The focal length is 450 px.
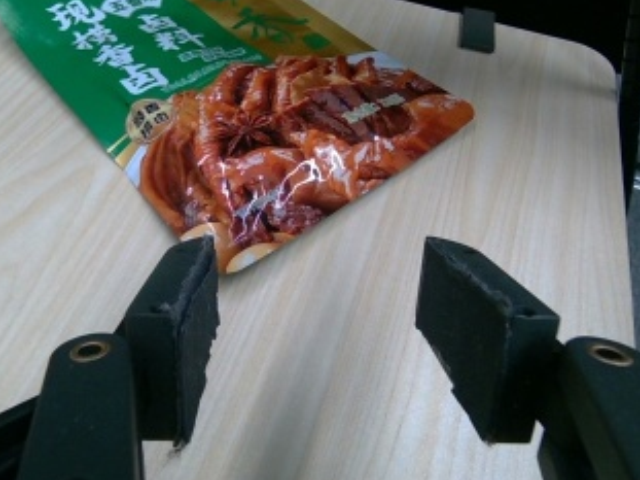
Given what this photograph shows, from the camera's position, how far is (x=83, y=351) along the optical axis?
66mm

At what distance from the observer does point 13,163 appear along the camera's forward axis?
7.50 inches

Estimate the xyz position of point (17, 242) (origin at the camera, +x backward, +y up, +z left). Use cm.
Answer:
(-16.9, -0.1, 12.2)

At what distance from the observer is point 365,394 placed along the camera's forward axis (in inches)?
6.07

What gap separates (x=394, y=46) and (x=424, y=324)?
0.22 m

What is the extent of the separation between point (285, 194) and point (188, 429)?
12.5 cm

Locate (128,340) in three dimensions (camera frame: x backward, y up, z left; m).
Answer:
(-0.069, -0.016, 0.031)

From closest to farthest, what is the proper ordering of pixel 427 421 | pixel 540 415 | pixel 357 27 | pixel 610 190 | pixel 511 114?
pixel 540 415 < pixel 427 421 < pixel 610 190 < pixel 511 114 < pixel 357 27

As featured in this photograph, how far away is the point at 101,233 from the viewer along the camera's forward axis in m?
0.18

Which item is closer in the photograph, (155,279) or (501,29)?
(155,279)

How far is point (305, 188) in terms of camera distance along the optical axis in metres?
0.19

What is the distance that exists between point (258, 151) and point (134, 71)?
0.277 feet

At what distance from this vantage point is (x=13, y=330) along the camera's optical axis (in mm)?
150

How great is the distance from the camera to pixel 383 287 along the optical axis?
0.18 metres

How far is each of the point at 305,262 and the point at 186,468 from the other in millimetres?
85

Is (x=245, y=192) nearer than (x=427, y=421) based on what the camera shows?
No

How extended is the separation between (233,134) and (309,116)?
3.8 cm

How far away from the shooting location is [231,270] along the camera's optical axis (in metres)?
0.16

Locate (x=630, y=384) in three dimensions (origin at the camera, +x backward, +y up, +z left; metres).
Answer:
(-0.064, -0.020, -0.042)

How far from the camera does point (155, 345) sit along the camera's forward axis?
0.227 feet

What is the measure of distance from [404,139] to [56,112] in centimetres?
17.2

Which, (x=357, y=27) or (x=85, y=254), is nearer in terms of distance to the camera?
(x=85, y=254)

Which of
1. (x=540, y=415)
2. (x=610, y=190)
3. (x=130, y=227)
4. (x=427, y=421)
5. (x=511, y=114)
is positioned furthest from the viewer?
(x=511, y=114)
